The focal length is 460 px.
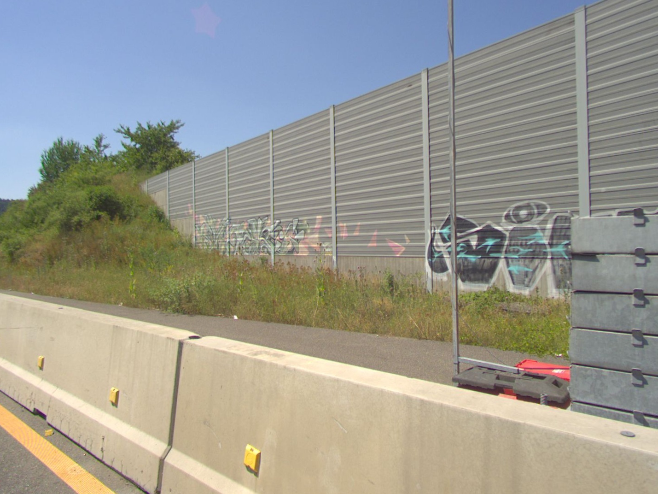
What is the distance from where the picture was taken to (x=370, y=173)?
14.2 meters

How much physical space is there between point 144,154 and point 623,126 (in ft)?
127

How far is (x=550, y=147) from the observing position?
390 inches

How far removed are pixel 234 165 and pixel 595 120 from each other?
50.9 ft

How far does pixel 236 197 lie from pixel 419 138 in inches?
426

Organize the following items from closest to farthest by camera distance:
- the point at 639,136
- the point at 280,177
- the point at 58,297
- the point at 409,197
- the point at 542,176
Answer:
1. the point at 639,136
2. the point at 542,176
3. the point at 409,197
4. the point at 58,297
5. the point at 280,177

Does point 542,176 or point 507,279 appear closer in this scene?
point 542,176

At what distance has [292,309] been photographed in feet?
29.7

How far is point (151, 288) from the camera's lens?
1162 cm

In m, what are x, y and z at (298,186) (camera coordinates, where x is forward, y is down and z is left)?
(17.17, -2.18, 1.14)

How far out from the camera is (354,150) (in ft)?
48.2

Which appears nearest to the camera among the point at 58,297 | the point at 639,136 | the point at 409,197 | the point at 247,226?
the point at 639,136

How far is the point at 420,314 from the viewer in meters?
8.70

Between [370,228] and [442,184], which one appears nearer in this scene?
[442,184]

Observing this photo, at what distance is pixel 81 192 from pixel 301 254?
17.4 meters

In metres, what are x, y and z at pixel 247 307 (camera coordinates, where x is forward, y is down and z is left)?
(9.45, 1.20, 1.69)

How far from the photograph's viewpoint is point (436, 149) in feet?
40.1

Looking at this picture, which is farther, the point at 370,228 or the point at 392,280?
the point at 370,228

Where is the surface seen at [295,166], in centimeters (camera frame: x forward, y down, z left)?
(1729, -296, 127)

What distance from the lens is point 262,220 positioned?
63.0ft

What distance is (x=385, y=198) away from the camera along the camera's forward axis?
13.7 m

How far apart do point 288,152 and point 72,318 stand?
1017 cm

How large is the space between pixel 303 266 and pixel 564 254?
9370 millimetres
